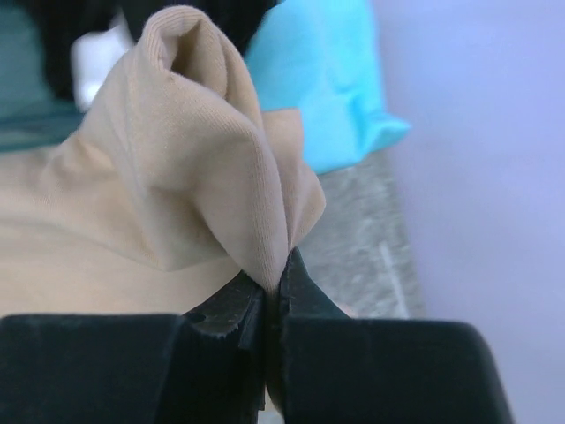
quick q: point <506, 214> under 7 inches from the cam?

no

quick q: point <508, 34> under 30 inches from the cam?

yes

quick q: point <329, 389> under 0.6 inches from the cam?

no

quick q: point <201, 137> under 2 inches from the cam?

no

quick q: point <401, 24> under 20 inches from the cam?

yes

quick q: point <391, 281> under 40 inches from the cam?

yes

